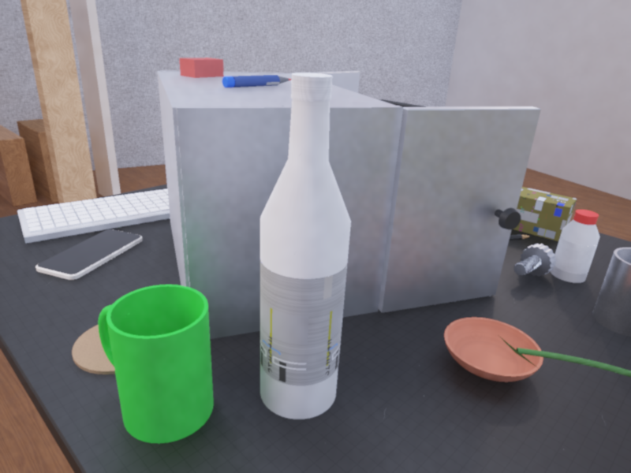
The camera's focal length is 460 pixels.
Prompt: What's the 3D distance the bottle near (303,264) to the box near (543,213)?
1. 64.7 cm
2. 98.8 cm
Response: 1. 64.7 cm

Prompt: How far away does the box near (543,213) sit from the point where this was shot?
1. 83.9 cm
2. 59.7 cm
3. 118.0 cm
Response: 1. 83.9 cm

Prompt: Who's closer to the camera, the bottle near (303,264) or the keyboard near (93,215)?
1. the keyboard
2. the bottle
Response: 2. the bottle

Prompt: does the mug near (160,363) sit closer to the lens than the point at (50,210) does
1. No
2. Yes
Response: 2. Yes

